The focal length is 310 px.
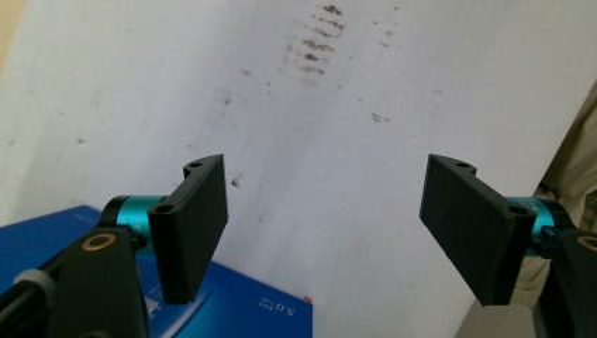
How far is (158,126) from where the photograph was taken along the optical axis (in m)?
0.288

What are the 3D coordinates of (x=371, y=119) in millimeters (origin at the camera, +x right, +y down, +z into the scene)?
(66, -46, 279)

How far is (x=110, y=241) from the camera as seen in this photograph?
0.218 feet

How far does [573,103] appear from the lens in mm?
270

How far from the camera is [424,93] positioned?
0.275 m

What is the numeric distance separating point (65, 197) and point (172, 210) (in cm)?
30.4

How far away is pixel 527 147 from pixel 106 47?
0.398 metres

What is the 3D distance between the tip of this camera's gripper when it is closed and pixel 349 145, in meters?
0.176

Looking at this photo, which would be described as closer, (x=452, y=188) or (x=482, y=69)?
(x=452, y=188)

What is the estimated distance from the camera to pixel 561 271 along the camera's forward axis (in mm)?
63

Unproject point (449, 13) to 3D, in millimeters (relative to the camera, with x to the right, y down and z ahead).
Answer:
(132, -137, 266)

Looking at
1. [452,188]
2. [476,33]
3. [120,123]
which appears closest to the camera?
[452,188]

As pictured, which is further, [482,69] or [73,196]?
[73,196]

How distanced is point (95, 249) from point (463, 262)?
93 mm

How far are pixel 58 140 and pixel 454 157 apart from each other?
0.375 meters

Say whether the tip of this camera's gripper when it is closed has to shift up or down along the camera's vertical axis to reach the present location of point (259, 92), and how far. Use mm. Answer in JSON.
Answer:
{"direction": "up", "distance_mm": 78}

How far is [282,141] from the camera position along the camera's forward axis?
0.936 feet

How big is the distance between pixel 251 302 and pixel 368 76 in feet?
0.746

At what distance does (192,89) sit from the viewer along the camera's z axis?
283 millimetres

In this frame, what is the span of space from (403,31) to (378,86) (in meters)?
0.052

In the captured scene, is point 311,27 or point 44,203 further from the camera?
point 44,203

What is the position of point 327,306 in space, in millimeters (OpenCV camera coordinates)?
(28, 136, 303)

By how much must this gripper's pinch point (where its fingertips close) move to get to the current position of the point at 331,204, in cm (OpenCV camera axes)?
(2.2, 2.6, 17.7)

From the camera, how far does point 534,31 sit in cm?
26.5

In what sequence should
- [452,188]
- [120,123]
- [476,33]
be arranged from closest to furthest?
1. [452,188]
2. [476,33]
3. [120,123]

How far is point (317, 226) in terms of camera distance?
0.963 ft

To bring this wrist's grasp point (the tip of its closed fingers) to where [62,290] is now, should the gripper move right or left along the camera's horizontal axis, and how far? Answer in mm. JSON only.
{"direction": "left", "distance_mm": 51}
